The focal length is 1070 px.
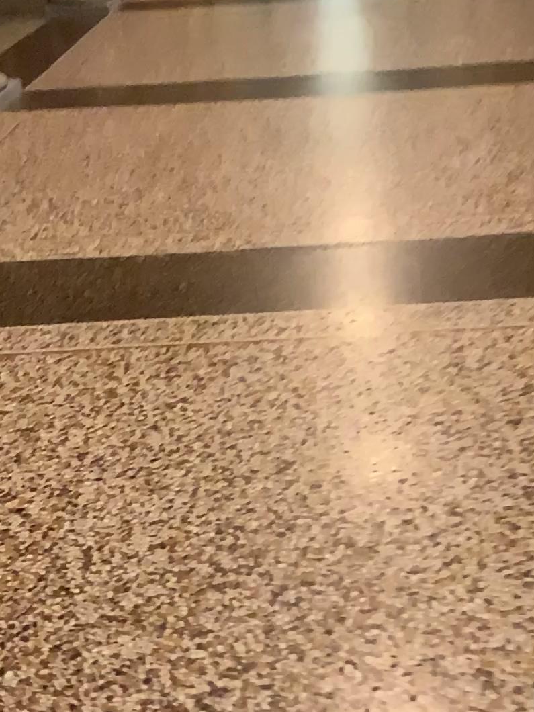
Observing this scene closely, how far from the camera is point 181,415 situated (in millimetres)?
2570

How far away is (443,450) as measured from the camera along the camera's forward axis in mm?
2318

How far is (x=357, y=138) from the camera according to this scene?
14.9 feet

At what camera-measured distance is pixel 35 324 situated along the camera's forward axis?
314 centimetres

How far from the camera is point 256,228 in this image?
369 centimetres

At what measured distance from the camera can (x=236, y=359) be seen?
110 inches

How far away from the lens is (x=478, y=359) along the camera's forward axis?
2.68 meters

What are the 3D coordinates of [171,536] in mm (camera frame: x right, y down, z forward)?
(-189, 357, 2144)

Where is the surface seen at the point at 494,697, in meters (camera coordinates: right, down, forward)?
(0.36, 0.54, 1.68)

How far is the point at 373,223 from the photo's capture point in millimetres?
3632

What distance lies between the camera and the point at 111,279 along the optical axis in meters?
3.40

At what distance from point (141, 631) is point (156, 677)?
12 centimetres

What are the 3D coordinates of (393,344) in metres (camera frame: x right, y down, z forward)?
(0.33, -0.03, 2.80)

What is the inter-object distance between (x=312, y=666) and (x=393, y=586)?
0.24 m
